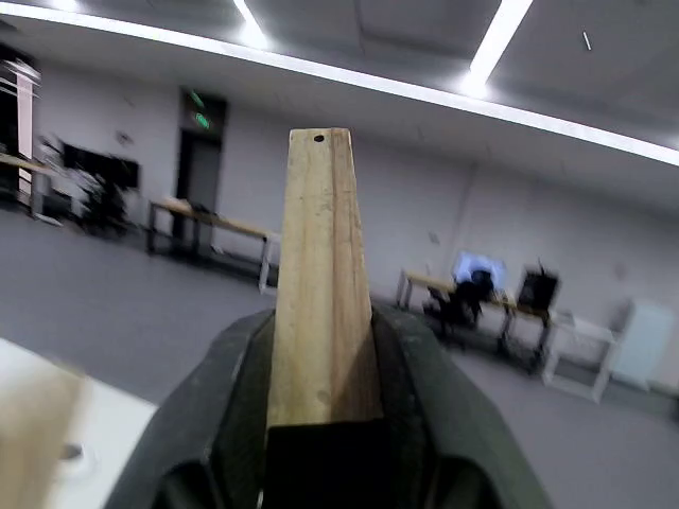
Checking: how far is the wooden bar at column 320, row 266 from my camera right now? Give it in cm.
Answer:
10.0 cm.
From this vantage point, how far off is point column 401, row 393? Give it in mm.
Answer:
67 mm.
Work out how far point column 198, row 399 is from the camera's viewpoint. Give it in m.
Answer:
0.060 m.
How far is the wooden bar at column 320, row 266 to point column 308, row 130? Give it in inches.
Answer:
2.5 in.
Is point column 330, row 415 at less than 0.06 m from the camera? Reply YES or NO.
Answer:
NO.
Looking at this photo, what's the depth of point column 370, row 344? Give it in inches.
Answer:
3.4 in.
